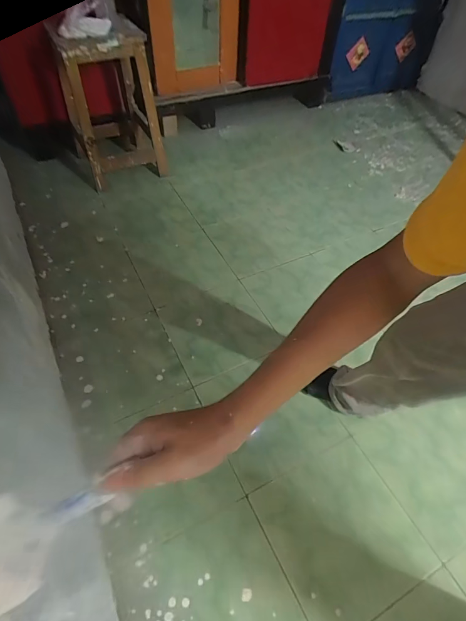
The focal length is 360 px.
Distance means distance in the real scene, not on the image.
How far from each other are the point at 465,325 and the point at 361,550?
0.561m

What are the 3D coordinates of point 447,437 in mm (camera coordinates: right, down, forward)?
(541, 321, 913)

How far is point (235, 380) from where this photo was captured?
100.8cm

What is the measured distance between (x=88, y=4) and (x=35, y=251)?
85.2 cm

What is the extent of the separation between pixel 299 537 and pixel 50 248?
4.021 ft

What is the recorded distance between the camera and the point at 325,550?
2.464ft

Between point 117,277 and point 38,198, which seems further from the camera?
point 38,198

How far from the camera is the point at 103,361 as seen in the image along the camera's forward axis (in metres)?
1.046

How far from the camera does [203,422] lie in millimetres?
329

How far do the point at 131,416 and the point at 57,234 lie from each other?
2.783 feet

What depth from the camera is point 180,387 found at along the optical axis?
0.981 meters

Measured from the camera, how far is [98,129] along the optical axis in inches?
65.83

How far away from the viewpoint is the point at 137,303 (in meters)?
1.172

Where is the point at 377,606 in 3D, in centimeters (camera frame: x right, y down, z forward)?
(28.2, 57.6, 70.3)

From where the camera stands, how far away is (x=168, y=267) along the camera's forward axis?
51.46 inches

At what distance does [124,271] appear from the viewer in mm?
1253

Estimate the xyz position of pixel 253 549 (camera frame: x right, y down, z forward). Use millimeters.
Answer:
(42, 498, 753)

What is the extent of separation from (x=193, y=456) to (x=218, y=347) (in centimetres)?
76.2

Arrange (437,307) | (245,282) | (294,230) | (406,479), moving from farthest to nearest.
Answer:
(294,230) → (245,282) → (406,479) → (437,307)

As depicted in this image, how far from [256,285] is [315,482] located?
0.630m

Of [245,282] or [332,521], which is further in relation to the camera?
[245,282]

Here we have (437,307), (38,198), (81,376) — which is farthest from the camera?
(38,198)

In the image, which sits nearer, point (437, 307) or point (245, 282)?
point (437, 307)
